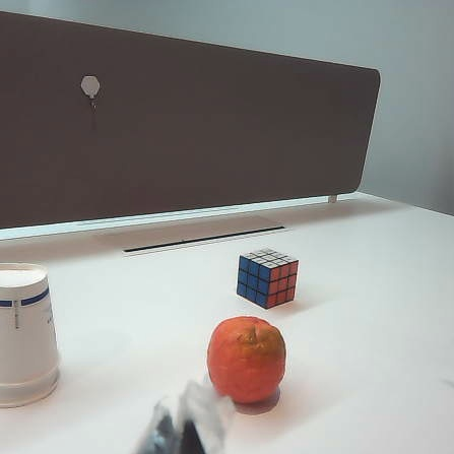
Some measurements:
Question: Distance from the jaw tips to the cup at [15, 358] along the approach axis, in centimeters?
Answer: 22 centimeters

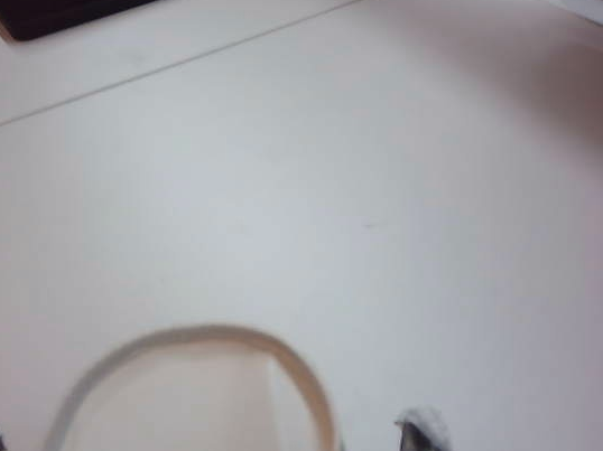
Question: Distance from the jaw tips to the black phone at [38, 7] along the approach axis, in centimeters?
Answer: 37 centimeters

